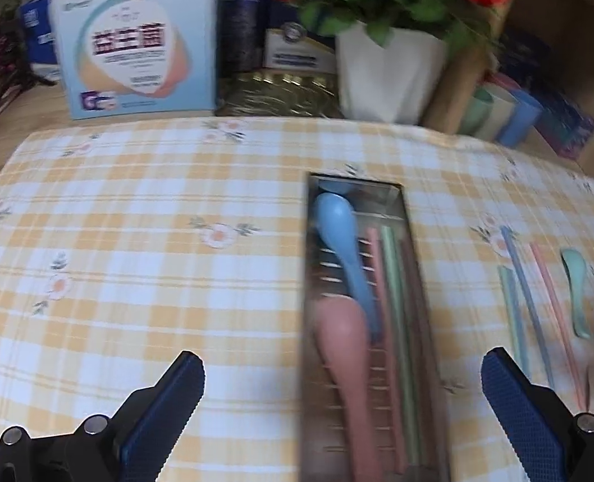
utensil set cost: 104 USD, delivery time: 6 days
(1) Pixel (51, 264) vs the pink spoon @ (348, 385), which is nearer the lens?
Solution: pink spoon @ (348, 385)
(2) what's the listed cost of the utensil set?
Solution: 104 USD
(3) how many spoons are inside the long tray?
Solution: Two
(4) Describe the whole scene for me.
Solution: A table with a yellow and white checked, flowered cloth holds a long dark tray with spoons and chopsticks in it. More utensils lie loose on the right, and a light blue box, a white plant pot and some cups stand at the back. Two dark gripper fingers show at the bottom corners.
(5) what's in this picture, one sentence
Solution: A robot gripper's view of a table with a checked cloth, where a long tray holds colourful spoons and chopsticks and more utensils lie beside it.
